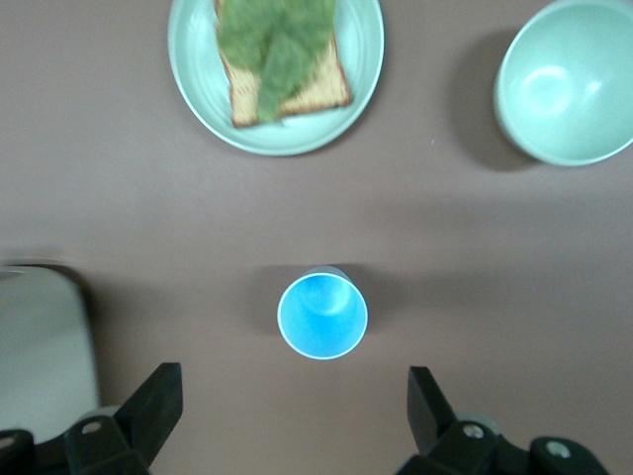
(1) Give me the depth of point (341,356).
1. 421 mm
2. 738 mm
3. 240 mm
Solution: 1. 421 mm
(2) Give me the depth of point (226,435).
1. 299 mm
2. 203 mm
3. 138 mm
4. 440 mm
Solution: 4. 440 mm
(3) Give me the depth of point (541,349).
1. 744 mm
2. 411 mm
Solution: 2. 411 mm
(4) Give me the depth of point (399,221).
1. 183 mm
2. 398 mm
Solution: 2. 398 mm
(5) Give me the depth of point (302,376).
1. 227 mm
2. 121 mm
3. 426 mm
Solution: 3. 426 mm
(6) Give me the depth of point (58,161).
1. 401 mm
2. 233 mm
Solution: 1. 401 mm
